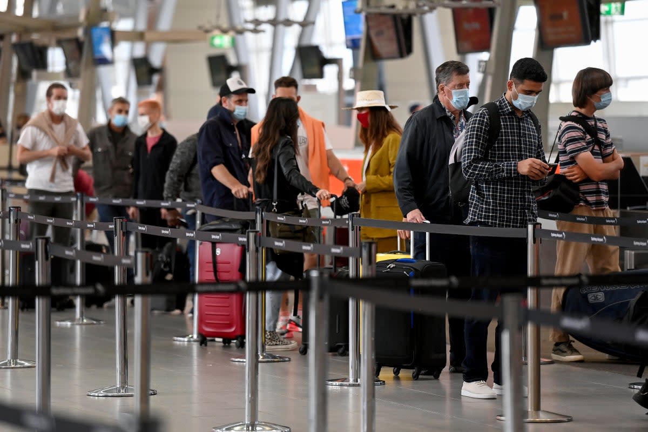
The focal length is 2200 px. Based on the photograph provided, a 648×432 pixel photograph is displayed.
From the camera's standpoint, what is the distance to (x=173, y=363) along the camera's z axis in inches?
531

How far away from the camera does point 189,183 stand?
58.1 ft

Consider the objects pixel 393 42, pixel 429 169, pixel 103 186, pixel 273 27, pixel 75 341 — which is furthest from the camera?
pixel 273 27

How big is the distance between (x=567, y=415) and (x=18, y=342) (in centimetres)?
523

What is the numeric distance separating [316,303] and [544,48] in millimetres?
16056

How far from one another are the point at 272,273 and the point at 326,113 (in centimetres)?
3640

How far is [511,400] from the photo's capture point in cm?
644

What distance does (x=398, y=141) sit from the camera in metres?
14.4

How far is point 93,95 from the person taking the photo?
45406mm

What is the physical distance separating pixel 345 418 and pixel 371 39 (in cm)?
1955

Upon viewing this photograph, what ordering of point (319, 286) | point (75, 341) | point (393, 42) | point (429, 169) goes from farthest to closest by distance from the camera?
point (393, 42) → point (75, 341) → point (429, 169) → point (319, 286)

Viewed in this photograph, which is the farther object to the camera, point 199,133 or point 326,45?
point 326,45

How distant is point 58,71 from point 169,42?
21.6ft

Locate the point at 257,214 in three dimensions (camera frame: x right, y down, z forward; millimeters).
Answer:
(-379, -11, 12570)

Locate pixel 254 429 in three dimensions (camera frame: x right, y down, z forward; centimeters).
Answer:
(-30, 92, 947)

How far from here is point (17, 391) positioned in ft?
37.4

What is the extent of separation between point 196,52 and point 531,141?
42.9m

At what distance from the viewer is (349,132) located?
38.7 metres

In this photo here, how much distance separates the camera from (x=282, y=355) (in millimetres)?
14078

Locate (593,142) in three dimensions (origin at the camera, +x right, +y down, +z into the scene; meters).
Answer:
(1.62, -0.44, 13.21)

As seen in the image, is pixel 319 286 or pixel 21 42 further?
pixel 21 42

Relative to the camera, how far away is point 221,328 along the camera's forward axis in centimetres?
1474

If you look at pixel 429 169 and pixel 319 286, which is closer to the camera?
pixel 319 286
